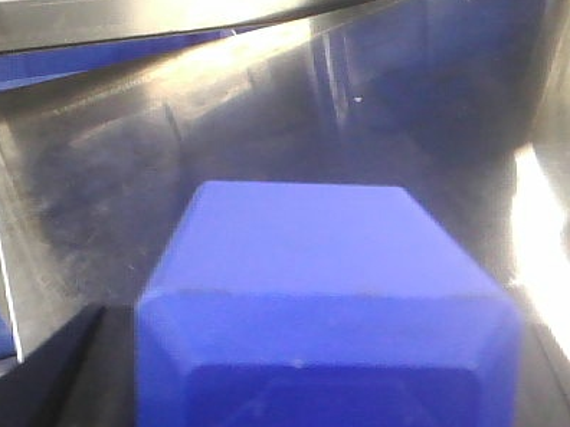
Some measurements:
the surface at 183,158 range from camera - 46.5 cm
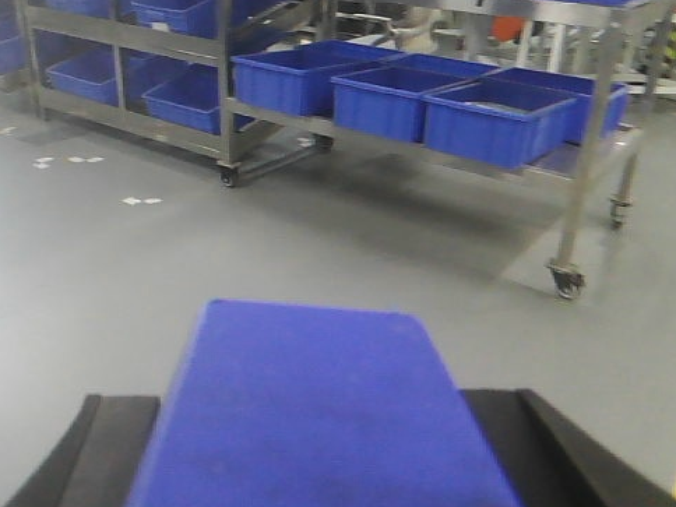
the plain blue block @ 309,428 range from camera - 8.7 cm
